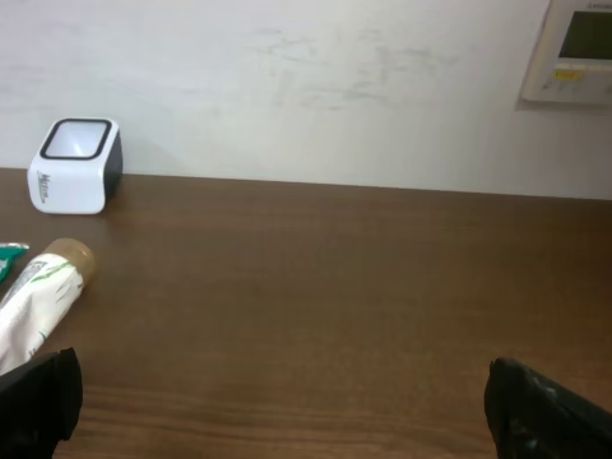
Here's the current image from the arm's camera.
Q: Could you work out the distance between the tube at (3, 333) and the point at (274, 205)? Report lengths in centimeters. Just the number.
A: 35.0
Q: i need the depth for the point at (445, 273)
Report lengths in centimeters. Just the number.
A: 45.1
Q: How far does the camera sit from the wall panel at (601, 47)? Report lengths in centimeters. Just the number.
A: 54.2
Q: What is the Euclidean distance between the wall panel at (601, 47) and the scanner at (77, 165)? Report lengths in centimeters. Just the number.
A: 66.1
Q: How much distance separates the camera from the scanner at (77, 165)? Report lengths in centimeters. Just the number.
A: 47.1
Q: The tube at (3, 333) is how far from the camera? Report lengths in centimeters. Just the number.
A: 26.4
